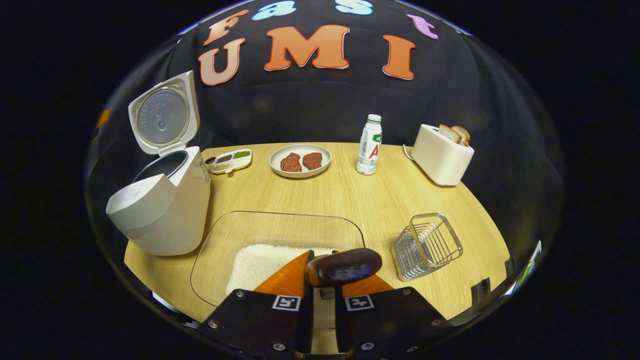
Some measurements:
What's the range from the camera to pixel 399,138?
About 72.5 cm.
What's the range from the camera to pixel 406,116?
About 63.6 cm.
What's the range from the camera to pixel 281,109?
About 64.1 cm.
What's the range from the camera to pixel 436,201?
About 36.9 cm.
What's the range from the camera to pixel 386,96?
About 57.9 cm.
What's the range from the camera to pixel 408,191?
About 41.3 cm.
